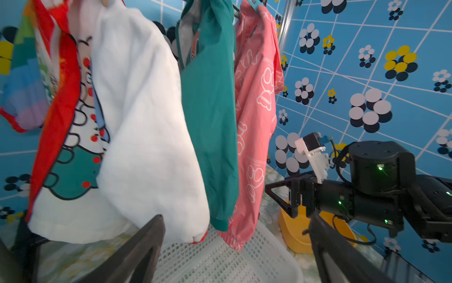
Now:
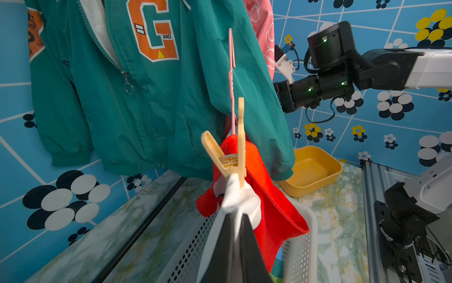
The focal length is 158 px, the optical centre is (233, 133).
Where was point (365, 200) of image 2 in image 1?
out of view
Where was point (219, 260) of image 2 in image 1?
on the gripper
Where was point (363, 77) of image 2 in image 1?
moved
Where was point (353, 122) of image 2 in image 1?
hidden
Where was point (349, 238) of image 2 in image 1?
out of view
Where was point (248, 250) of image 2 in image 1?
on the gripper
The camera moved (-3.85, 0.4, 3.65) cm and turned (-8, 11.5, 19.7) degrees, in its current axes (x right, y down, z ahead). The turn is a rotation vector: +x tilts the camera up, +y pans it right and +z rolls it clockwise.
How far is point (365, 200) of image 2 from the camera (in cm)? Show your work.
Match in image 1: out of view, so can't triangulate
Estimated depth ~ 54.4 cm
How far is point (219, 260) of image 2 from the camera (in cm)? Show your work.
Match in image 1: it moves with the camera, so can't triangulate
Estimated depth ~ 6.1 cm
